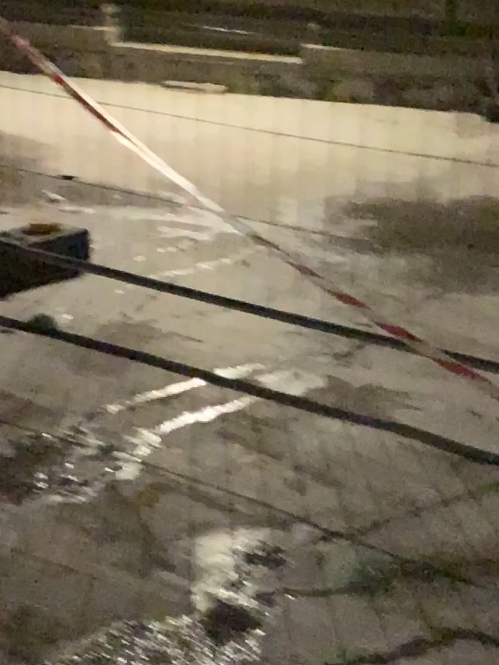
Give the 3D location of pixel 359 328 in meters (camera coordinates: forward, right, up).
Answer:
(4.29, 0.40, 0.02)

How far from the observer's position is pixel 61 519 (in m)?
2.94

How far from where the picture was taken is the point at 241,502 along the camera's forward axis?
305cm

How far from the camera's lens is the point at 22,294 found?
4.61 metres

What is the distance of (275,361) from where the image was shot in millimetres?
3982

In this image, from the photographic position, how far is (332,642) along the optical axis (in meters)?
2.44

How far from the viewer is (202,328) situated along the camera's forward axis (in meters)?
4.27

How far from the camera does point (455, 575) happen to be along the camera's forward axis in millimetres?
2718

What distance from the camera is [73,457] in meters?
3.28

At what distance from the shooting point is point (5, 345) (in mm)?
4116

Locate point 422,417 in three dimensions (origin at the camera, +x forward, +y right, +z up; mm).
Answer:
(3579, 520, -259)

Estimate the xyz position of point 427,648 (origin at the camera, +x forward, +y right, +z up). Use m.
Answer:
(2.43, 0.37, -0.65)
